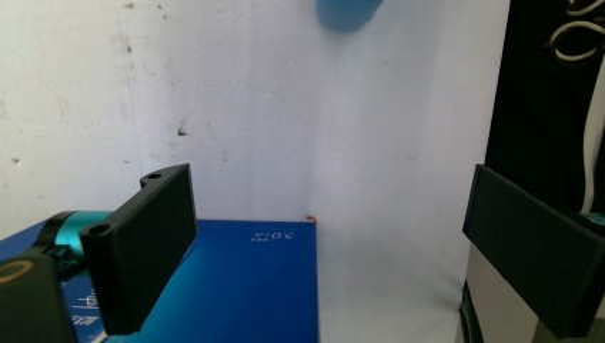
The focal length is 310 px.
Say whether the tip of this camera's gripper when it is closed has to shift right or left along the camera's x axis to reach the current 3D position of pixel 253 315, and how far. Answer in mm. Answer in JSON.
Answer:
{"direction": "left", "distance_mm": 37}

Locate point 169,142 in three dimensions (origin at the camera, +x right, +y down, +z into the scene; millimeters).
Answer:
(-115, -26, 265)

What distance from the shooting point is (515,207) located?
0.083 meters

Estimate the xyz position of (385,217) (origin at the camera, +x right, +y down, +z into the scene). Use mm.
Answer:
(75, 41, 277)

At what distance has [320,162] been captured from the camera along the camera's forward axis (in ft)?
0.871

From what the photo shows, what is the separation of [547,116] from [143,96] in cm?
40.9

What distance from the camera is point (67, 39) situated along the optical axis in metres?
0.245

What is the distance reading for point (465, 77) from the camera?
0.244m

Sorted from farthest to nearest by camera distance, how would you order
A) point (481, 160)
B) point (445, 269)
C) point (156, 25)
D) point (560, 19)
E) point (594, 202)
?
point (594, 202)
point (560, 19)
point (445, 269)
point (481, 160)
point (156, 25)

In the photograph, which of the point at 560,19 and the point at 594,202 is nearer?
the point at 560,19

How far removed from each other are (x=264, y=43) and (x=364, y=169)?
0.428 ft

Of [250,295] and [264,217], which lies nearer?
[250,295]

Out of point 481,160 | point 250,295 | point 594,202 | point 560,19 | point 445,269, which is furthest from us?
point 594,202

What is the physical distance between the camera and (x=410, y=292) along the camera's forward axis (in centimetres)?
29.7

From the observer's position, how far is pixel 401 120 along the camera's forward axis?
0.254 meters

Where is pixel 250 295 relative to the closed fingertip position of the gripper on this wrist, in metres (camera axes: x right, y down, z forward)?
(-0.041, 0.066, 0.072)

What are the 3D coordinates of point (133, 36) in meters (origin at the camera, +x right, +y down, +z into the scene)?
(-0.134, -0.107, 0.243)

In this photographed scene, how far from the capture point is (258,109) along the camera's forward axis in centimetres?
25.5

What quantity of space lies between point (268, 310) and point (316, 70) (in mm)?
176

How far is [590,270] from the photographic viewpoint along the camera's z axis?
63mm

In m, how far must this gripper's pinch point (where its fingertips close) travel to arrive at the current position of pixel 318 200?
0.162

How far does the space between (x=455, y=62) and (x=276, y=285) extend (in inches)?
8.38

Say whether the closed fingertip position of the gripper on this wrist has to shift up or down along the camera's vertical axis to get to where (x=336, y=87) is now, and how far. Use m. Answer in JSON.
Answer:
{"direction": "up", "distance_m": 0.075}

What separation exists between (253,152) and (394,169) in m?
0.122

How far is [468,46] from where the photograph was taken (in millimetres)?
237

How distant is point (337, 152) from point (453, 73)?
4.32 inches

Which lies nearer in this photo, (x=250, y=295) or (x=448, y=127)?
(x=250, y=295)
